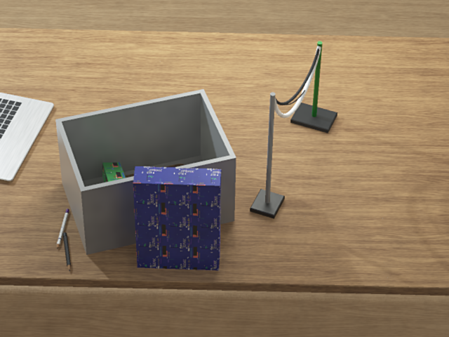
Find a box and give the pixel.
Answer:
(177, 217)

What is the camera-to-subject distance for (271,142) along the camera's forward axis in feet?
10.776

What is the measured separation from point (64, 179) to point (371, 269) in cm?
79.6

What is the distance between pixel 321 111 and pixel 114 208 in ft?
2.390

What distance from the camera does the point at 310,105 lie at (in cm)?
369.5

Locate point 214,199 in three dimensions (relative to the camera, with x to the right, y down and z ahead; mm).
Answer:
(-23, 71, 3116)

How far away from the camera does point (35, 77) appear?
3.788 meters

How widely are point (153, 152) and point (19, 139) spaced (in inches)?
14.53

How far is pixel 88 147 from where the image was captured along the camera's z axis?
3423mm

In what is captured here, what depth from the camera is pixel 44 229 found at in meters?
3.377

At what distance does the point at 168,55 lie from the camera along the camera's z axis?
12.678 feet

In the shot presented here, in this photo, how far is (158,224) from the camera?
3.179 meters

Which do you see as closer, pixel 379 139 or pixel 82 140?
pixel 82 140

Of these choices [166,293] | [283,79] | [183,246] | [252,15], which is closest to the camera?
[183,246]

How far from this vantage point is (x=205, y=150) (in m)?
3.503

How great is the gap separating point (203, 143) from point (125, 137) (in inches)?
8.19

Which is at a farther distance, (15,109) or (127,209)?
(15,109)

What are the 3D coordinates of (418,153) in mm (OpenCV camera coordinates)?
(511, -40, 3588)
